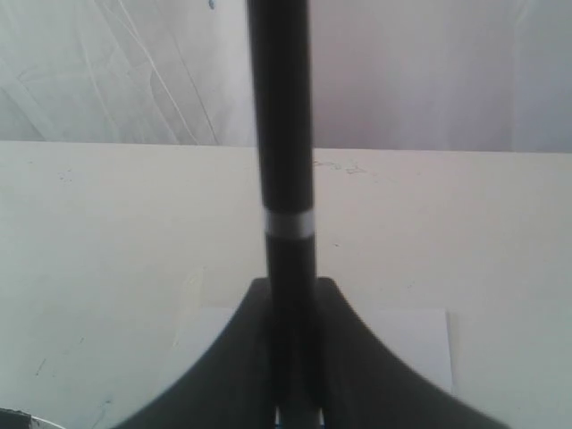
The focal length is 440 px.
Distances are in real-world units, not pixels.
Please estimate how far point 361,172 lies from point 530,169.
roughly 5.9 in
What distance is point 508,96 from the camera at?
roughly 18.5 in
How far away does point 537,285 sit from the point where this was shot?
roughly 12.3 in
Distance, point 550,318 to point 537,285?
roughly 1.1 in
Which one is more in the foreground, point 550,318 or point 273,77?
point 273,77
